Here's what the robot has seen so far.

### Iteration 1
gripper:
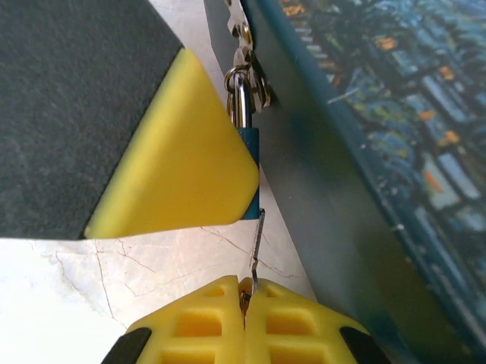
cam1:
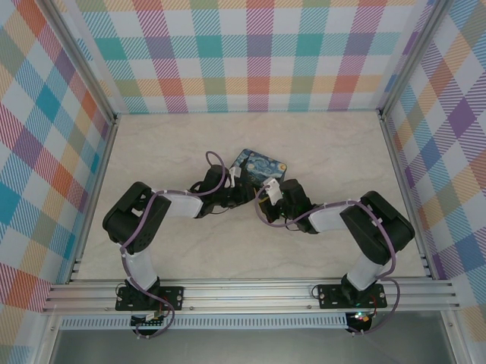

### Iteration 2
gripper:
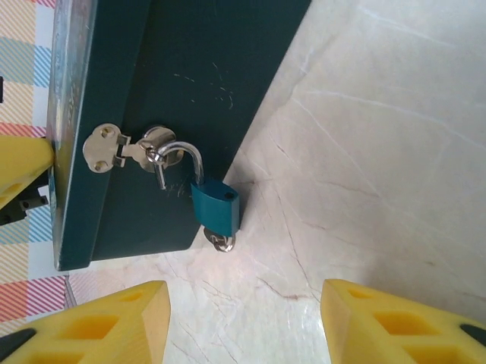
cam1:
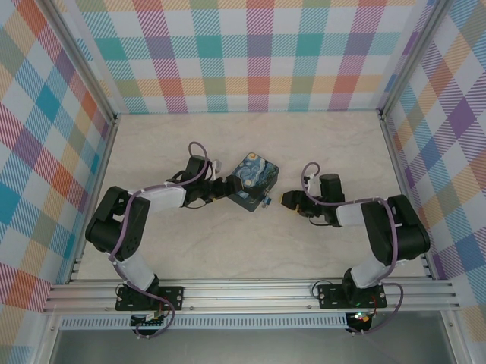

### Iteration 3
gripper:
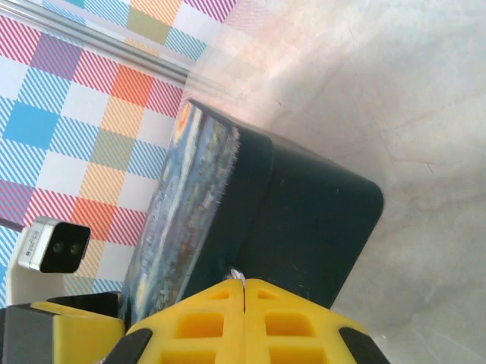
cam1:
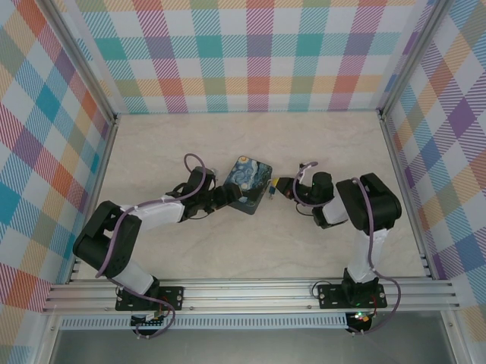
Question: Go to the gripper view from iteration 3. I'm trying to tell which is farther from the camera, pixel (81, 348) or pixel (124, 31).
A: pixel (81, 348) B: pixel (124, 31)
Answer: B

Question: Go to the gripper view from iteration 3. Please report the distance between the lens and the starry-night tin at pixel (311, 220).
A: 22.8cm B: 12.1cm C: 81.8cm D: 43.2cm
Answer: B

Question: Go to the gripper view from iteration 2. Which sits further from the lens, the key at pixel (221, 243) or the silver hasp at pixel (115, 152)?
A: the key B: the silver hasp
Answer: A

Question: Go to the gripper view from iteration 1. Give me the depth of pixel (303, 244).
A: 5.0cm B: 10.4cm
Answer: B

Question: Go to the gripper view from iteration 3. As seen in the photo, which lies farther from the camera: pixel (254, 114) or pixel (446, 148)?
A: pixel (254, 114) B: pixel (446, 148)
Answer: A

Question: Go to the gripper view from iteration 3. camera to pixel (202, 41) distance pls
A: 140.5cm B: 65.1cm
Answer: B

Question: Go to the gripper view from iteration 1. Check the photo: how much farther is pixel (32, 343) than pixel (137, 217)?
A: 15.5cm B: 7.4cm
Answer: B

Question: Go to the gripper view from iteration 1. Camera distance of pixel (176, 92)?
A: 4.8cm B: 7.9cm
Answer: A

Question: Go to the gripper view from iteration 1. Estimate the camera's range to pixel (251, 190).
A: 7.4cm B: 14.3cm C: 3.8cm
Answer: A

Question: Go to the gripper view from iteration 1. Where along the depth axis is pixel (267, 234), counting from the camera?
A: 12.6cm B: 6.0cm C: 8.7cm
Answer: A

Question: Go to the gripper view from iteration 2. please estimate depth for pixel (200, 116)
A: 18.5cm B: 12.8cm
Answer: B

